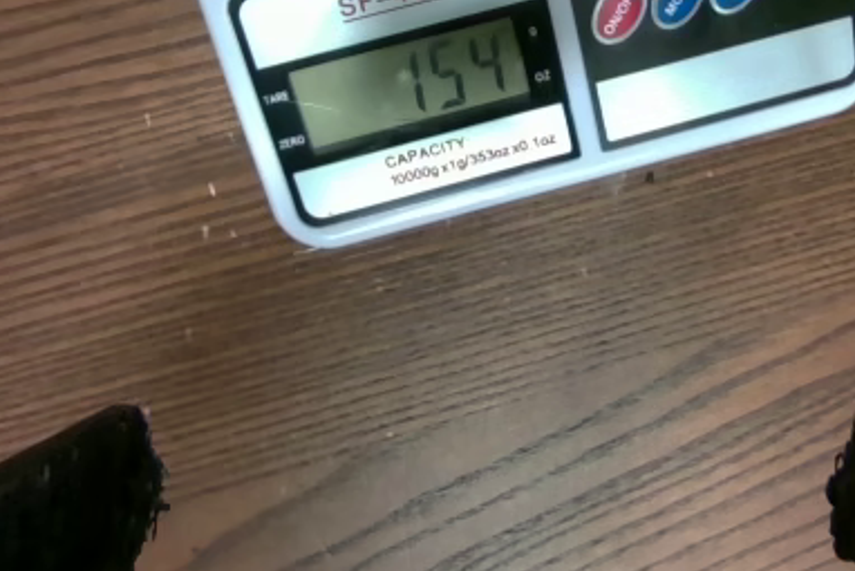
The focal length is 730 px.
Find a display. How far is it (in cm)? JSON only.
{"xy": [388, 88], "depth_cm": 16.5}
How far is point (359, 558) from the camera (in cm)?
20.3
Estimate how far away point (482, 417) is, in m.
0.200
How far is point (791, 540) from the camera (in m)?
0.217
